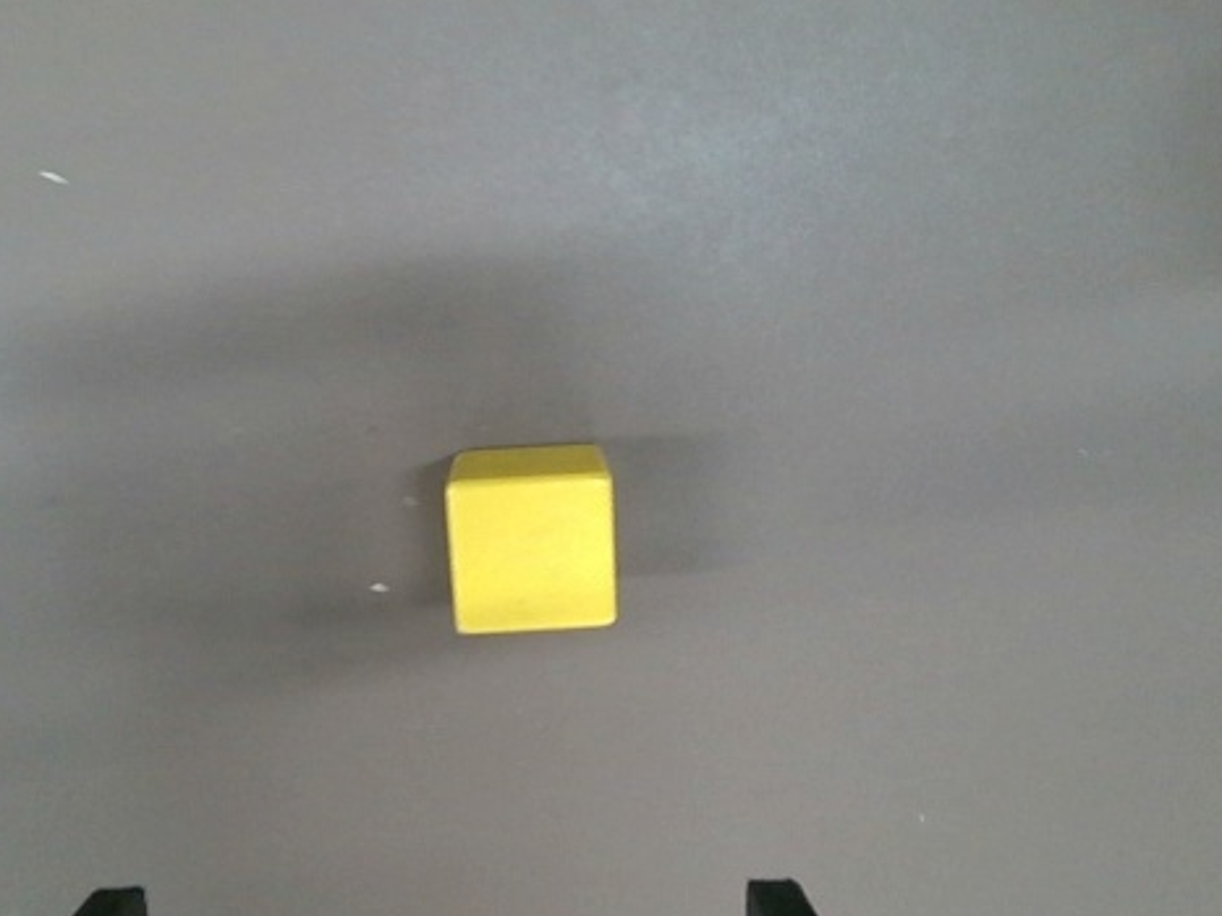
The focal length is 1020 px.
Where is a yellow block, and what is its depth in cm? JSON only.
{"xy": [529, 509], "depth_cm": 30.4}
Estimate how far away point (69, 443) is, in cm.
34.6
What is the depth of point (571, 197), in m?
0.322
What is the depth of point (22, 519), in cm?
35.3
